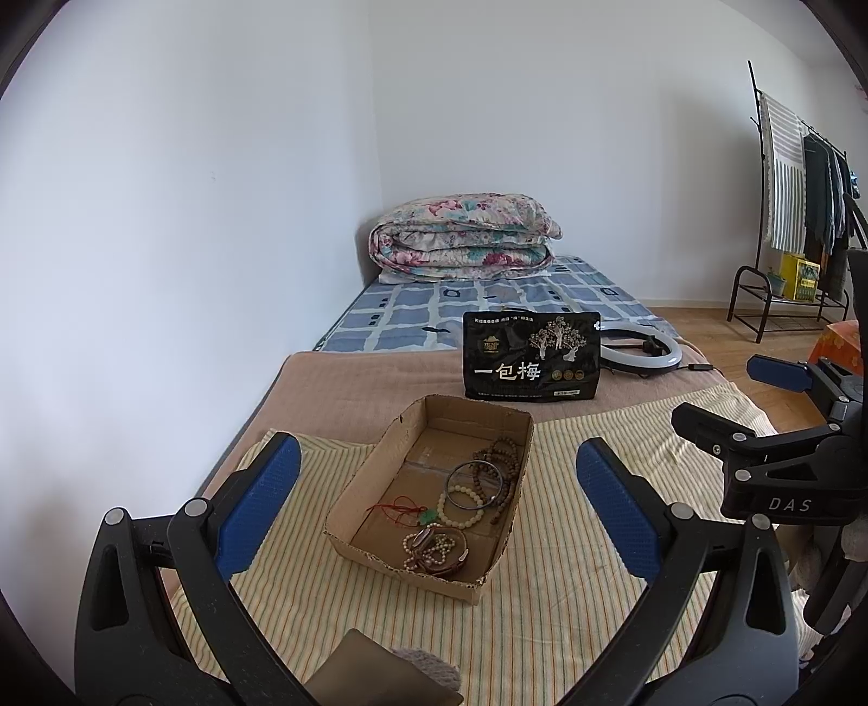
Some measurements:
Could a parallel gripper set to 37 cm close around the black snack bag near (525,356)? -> Yep.
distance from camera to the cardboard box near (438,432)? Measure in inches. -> It's roughly 19.3 in from the lens.
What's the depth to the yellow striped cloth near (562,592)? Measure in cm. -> 24.9 cm from the camera.
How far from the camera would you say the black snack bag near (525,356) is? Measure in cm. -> Somewhere near 54.3 cm.
